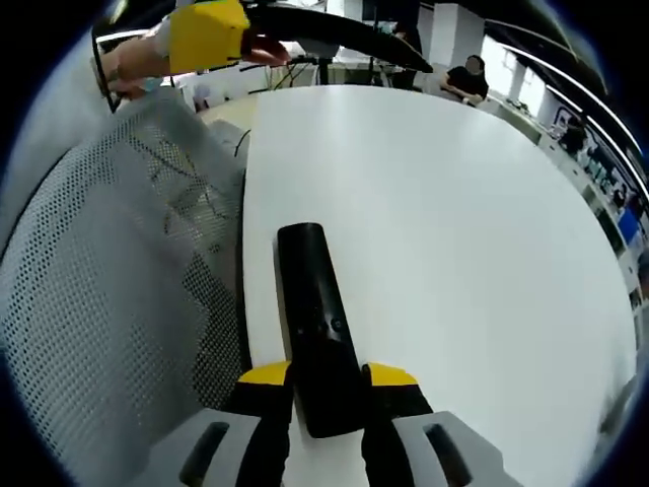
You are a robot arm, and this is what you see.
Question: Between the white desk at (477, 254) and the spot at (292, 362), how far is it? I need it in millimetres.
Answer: My estimate is 194 millimetres.

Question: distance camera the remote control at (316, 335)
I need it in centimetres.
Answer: I'd estimate 11.8 centimetres.

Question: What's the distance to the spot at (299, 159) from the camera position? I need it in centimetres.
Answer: 25.3 centimetres or so.

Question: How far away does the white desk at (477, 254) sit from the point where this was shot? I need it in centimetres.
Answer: About 17.7 centimetres from the camera.

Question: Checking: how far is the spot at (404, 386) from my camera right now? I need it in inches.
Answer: Depth: 3.1 inches.

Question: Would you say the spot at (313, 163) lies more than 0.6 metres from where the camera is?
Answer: No

